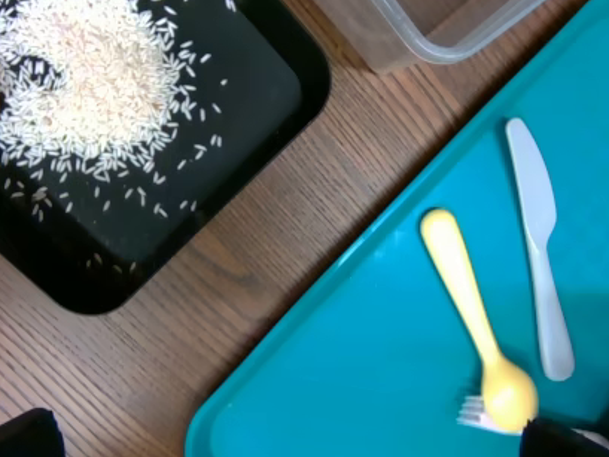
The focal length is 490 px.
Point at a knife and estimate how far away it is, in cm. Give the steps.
Pixel: (536, 197)
Edges: (523, 121), (563, 379)
Size in the image = √((563 - 523)² + (379 - 121)²) = 261 px
Real size ≈ 17.1 cm
Depth = focal length · real size / size in the image = 490 · 17.1 / 261 = 32.1 cm
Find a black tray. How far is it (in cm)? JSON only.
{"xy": [268, 60], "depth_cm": 27.1}
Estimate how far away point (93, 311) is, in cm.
27.1
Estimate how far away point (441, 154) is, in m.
0.276
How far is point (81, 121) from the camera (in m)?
0.265
